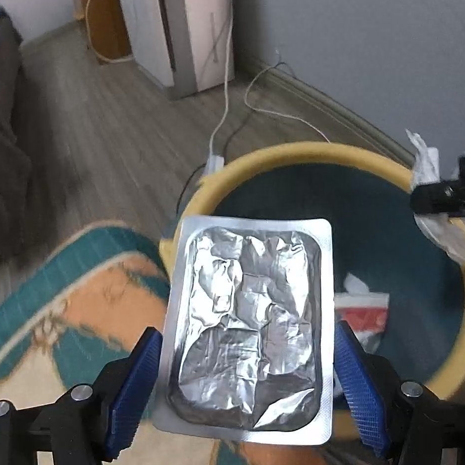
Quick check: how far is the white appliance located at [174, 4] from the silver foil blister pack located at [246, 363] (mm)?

866 millimetres

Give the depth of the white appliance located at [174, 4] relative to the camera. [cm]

59.0 centimetres

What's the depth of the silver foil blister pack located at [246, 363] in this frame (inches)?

4.2 inches

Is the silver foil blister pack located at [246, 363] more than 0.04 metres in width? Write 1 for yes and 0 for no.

1

